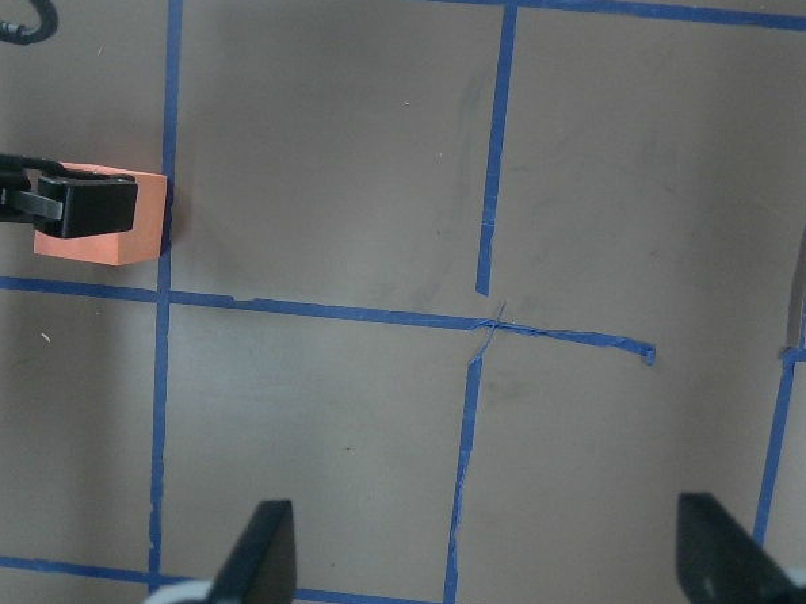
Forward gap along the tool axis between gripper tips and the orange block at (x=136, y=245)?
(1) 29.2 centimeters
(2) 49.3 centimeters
1
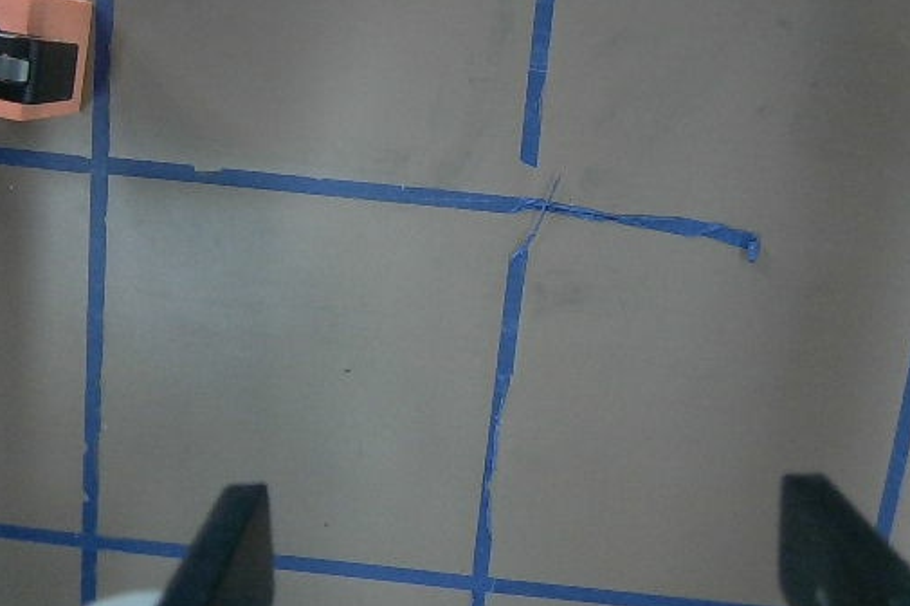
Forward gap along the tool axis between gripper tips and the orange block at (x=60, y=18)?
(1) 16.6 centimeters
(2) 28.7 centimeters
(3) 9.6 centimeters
2
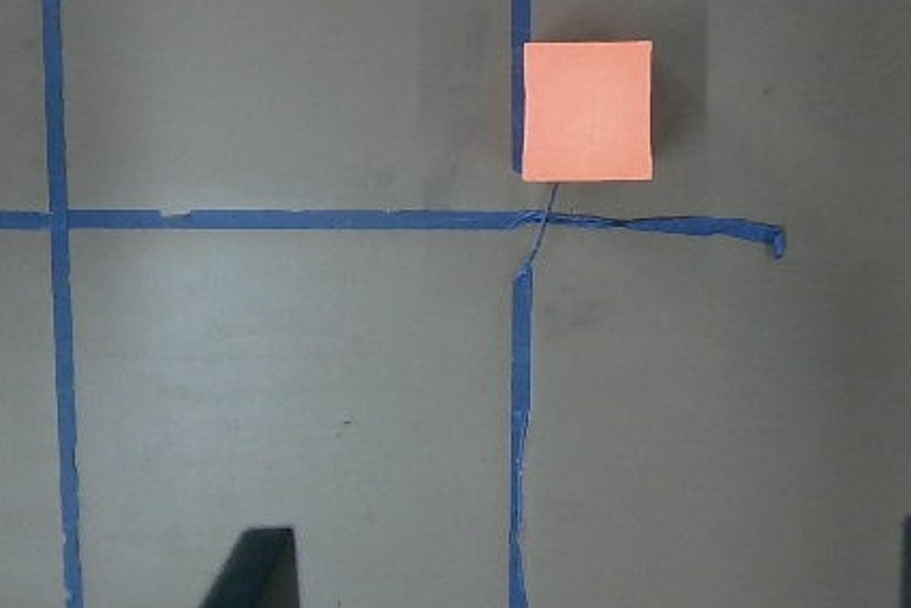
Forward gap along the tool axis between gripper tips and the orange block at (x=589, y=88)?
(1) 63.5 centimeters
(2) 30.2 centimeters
2
